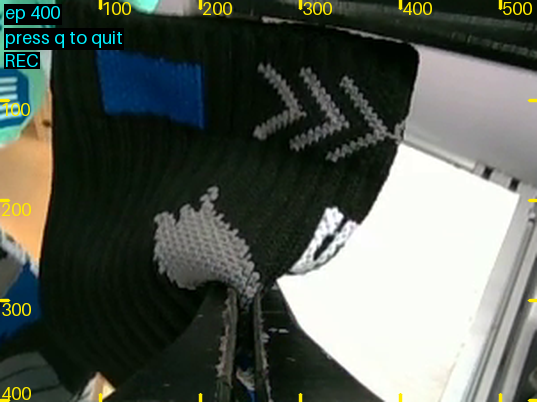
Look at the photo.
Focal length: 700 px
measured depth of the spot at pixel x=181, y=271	142 millimetres.
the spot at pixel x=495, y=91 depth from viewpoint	703 millimetres.
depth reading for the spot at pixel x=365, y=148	135 millimetres.
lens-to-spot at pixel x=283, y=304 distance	123 millimetres.
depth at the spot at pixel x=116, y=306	156 millimetres.
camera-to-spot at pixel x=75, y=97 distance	151 millimetres.
